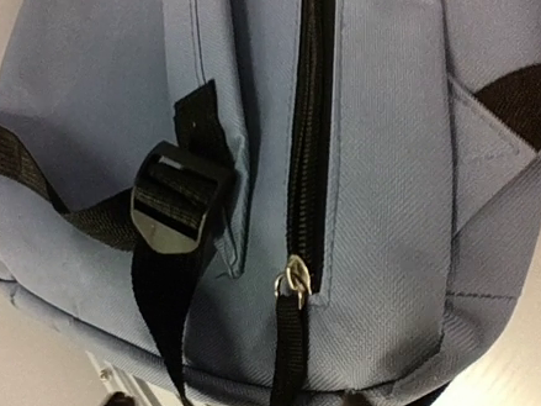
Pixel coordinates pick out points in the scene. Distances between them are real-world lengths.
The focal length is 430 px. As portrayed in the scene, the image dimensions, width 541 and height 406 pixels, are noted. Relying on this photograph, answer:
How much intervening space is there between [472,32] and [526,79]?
23 millimetres

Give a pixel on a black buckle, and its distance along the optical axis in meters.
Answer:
(178, 198), 0.144 meters

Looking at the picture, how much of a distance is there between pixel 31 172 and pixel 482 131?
203 millimetres

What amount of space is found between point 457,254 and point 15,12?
2.020ft

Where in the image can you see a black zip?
(309, 87)

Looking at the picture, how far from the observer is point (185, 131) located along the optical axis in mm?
171

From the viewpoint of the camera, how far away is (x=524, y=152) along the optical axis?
4.63 inches

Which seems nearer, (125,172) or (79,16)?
(125,172)

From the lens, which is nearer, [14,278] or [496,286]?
[496,286]

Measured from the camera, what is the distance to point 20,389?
1.533 ft

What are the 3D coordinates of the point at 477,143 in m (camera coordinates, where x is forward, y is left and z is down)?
(0.121, -0.065, -0.018)

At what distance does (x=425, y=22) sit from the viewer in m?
0.122

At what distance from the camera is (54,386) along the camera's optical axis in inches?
15.75

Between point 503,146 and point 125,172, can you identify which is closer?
point 503,146

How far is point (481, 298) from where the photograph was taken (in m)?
0.121

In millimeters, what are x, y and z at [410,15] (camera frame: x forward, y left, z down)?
(123, -46, -60)

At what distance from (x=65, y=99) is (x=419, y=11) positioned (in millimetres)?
198

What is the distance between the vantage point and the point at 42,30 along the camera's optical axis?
0.790ft

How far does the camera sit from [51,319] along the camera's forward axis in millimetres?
205
